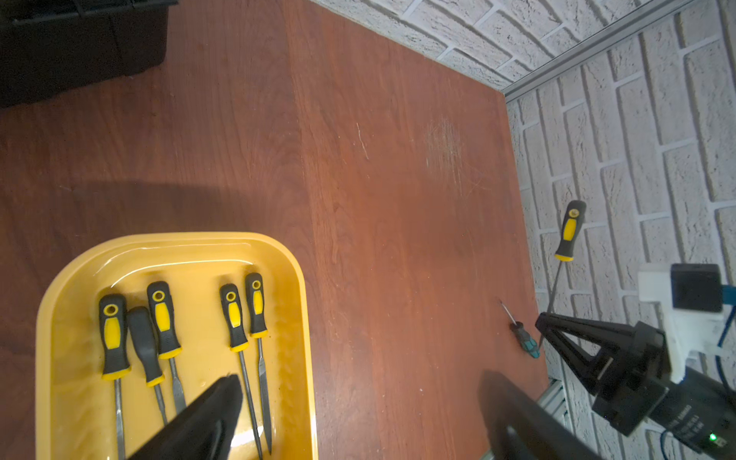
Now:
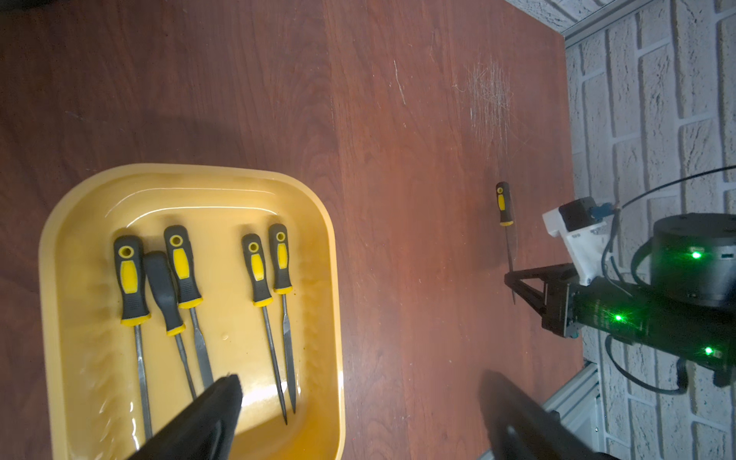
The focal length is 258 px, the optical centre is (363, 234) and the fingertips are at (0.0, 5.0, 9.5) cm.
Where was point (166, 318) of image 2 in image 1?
[146, 370]
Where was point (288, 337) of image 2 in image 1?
[263, 379]
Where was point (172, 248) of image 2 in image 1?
[154, 303]
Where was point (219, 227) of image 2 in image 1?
[199, 280]
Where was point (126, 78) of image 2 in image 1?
[117, 154]
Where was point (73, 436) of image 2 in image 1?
out of view
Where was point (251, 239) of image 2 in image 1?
[228, 289]
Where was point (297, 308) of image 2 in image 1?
[272, 349]
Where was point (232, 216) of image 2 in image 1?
[211, 269]
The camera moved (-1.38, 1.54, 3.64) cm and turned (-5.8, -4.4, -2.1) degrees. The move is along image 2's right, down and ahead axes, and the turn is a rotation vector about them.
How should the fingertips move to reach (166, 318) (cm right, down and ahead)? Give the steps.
Same point in image 1: (146, 370)
Lens distortion: small
Corrected for the turn = (146, 370) rotated by (5.8, 4.4, 2.1) degrees = (182, 325)
Disparity in x = 182 - 166 = 16 px
Pixels from centre = 182 - 363 = -181 px
Depth = (focal length × move right - pixels from centre × move ahead) / disparity = (258 × (-1.38) - (-181) × 3.64) / 16 = (-356.04 - (-658.84)) / 16 = 302.8 / 16 = 18.9 cm
Right of the camera ≈ -14.5 cm
Down from the camera ≈ 5.7 cm
Offset = (right, down, depth) - fingertips = (-14.5, 5.7, 18.9) - (0.0, 5.0, 9.5) = (-14.5, 0.7, 9.4) cm
Would closing now pinch that exact spot? no
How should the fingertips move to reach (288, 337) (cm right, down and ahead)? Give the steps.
Same point in image 1: (263, 379)
Lens distortion: small
Corrected for the turn = (263, 379) rotated by (5.8, 4.4, 2.1) degrees = (285, 340)
Disparity in x = 285 - 288 = -3 px, too small to triangulate
Depth by eye ≈ 25.2 cm
Right of the camera ≈ -7.3 cm
Down from the camera ≈ 9.4 cm
Offset = (right, down, depth) - fingertips = (-7.3, 9.4, 25.2) - (0.0, 5.0, 9.5) = (-7.3, 4.4, 15.7) cm
Would closing now pinch that exact spot? no
